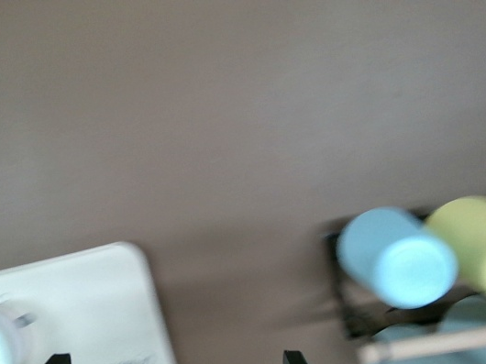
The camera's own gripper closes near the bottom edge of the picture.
> alignment move for the yellow cup @ [462, 222] (centimetres)? Positive means left and up.
-23.3, +5.1
> For the gripper to line up with the light blue cup @ [387, 251], what vertical move in the end effector's frame is needed (centimetres)? Positive means up.
+3.1
